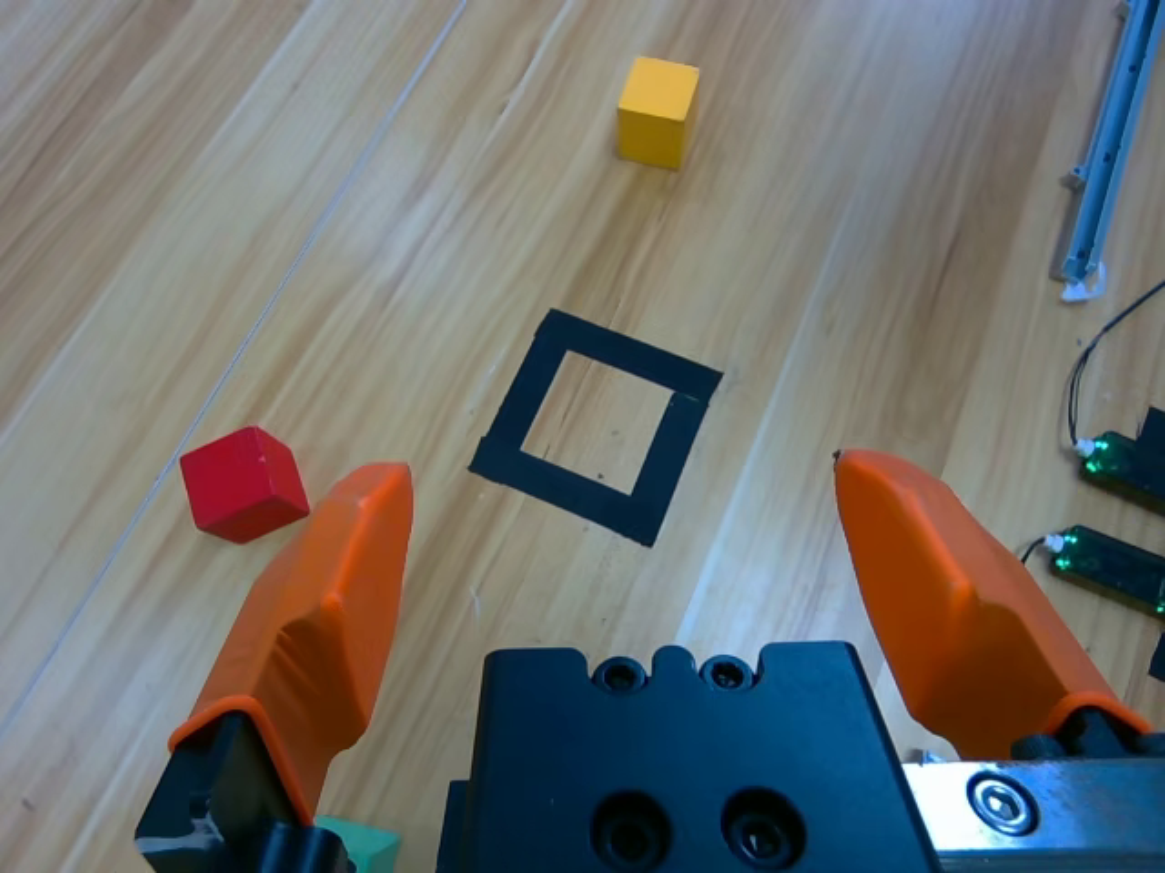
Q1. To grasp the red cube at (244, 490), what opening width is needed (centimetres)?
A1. About 5.2cm.

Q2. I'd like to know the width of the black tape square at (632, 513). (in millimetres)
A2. About 102mm.

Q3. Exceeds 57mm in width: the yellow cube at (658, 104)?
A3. Nope.

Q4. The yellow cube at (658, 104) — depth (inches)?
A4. About 15.4in.

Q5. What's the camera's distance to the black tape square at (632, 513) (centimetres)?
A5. About 36.0cm.

